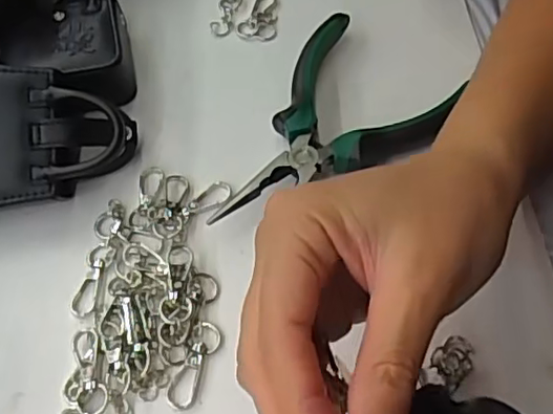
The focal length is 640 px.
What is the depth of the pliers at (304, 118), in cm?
34.1
